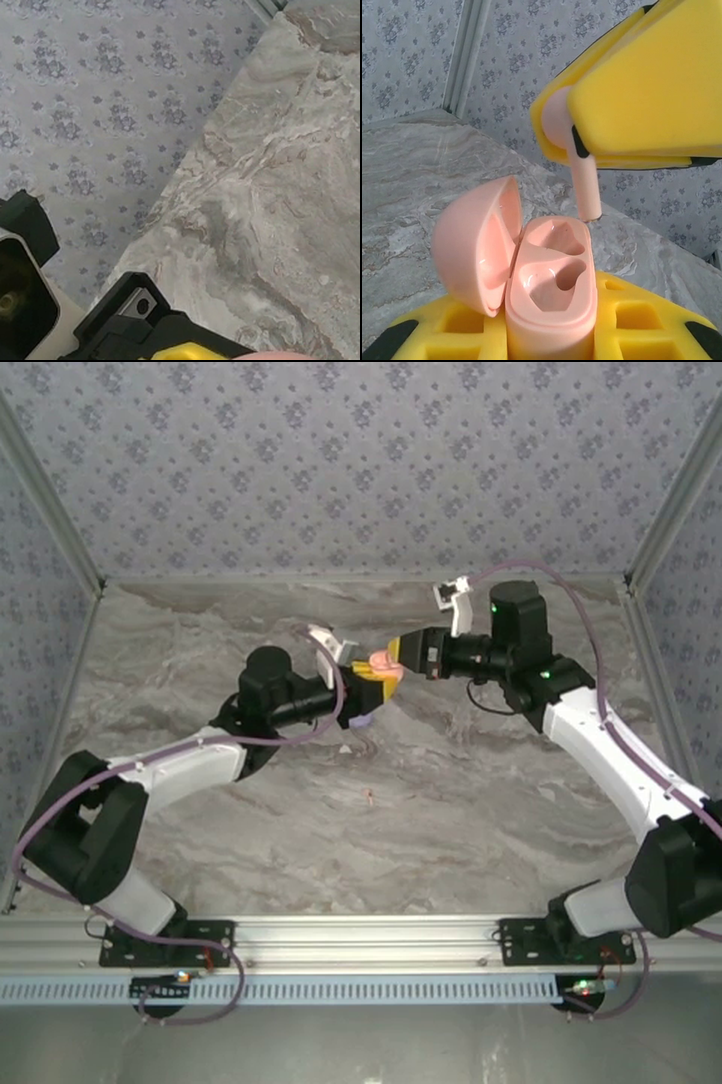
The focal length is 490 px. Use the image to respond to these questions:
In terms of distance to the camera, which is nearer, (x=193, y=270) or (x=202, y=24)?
(x=193, y=270)

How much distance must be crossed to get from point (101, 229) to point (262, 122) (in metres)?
0.308

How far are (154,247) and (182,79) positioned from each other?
280 millimetres

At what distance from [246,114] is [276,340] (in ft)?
1.138

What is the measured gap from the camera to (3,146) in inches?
27.29

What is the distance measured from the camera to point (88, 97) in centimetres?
73.6

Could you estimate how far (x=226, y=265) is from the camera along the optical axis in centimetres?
55.4

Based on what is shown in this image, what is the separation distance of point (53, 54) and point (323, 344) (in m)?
0.524

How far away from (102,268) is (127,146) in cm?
20.2

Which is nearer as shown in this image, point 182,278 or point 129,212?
point 182,278

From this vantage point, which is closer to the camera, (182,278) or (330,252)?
(330,252)

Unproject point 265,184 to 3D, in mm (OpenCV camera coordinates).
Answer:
(102, 5, 580)

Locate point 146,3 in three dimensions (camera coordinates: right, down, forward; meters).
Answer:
(-0.048, -0.258, 0.750)

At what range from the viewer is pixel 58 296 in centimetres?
16.3

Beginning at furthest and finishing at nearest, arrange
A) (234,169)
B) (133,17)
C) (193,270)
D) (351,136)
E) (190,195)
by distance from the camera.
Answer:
(133,17), (190,195), (234,169), (193,270), (351,136)

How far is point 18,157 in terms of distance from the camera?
2.314ft

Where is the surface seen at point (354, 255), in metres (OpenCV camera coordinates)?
(0.158, 0.068, 0.430)

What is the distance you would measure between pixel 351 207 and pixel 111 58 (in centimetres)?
43.5

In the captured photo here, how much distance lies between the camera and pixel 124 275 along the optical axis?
0.194 metres

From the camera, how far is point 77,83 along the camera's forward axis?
0.724 m

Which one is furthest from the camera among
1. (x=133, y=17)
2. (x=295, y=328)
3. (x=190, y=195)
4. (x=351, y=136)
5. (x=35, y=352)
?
(x=133, y=17)

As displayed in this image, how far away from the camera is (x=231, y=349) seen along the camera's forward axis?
5.70 inches

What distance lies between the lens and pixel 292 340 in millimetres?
429
